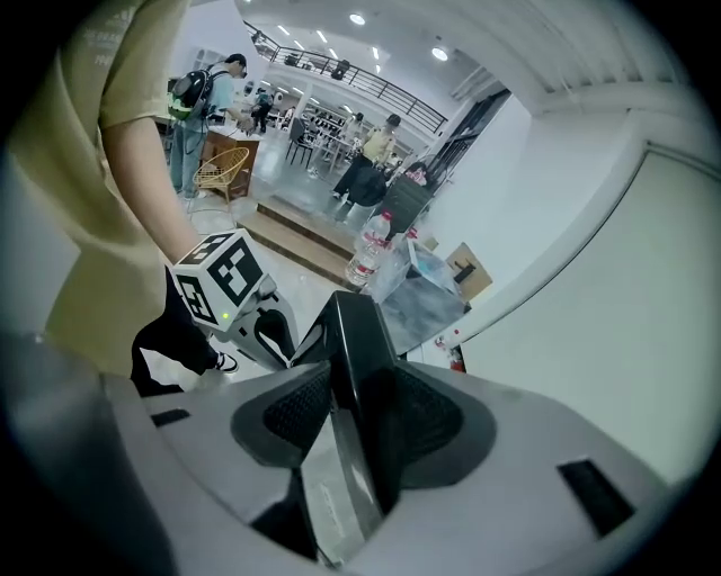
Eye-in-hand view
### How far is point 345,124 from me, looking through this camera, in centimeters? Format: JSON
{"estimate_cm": 383.5}

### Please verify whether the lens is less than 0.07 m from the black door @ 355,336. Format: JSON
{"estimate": false}

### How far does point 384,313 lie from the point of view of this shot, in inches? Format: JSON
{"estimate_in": 43.9}

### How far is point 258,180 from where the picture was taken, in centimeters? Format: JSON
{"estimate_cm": 202.2}

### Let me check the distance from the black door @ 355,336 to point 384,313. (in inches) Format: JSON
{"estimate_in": 40.5}

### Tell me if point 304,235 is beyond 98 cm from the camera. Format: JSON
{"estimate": true}

